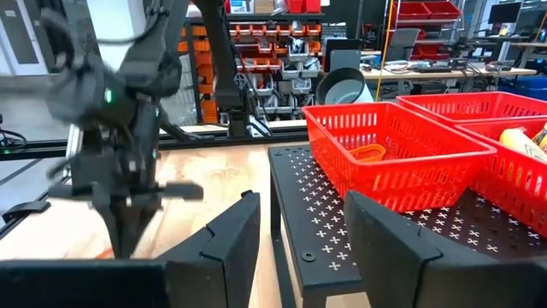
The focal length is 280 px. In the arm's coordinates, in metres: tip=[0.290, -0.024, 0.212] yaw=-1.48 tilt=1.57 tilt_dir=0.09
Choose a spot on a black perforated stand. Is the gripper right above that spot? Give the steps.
Black perforated stand: at (473, 222)
Spot straight below the gripper: below the picture
Gap right in the picture ≈ 0.141 m
Gap up in the picture ≈ 0.085 m
Picture right, in the arm's axes = (cos(yaw), sin(yaw)) = (cos(-1.48), sin(-1.48)) = (0.091, -0.996)
Picture up, in the arm's axes = (-sin(yaw), cos(yaw)) = (0.996, 0.091)
Move = gap right × picture right + gap up × picture up = 0.141 × (0.091, -0.996) + 0.085 × (0.996, 0.091) = (0.097, -0.133) m
Goal = tip + move = (0.290, -0.024) + (0.097, -0.133) = (0.387, -0.157) m
Length of the move = √(0.097² + (-0.133)²) = 0.165 m
Lined up (within 0.02 m)? 0.165 ≥ 0.02, so no
